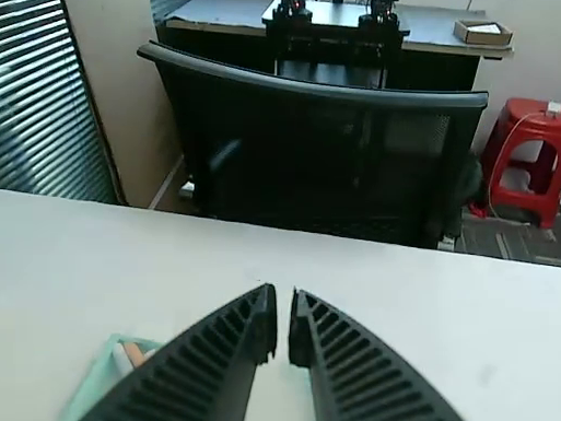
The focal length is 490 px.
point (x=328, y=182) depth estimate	0.75 m
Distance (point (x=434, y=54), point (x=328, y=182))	1.21 m
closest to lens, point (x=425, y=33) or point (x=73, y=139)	Point (x=73, y=139)
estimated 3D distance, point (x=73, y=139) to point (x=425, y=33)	1.15 m
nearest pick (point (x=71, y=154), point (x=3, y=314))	Point (x=3, y=314)
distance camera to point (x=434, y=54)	1.74 m
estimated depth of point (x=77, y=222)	0.65 m
